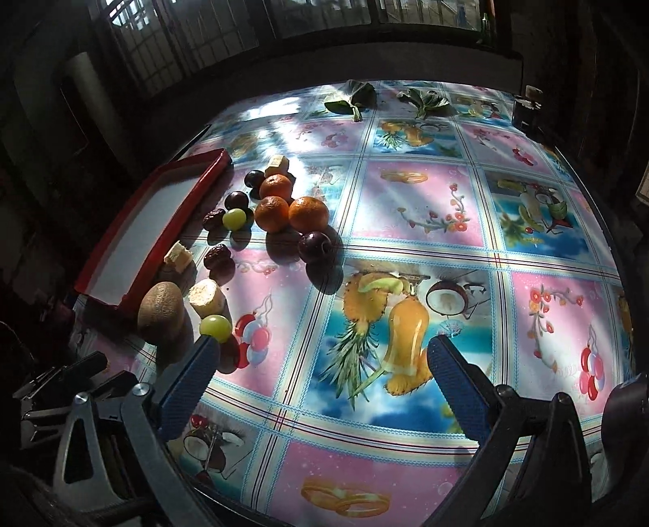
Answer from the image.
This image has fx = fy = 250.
The real-world width of the dark purple round fruit @ <314, 246> is close to 0.028m.
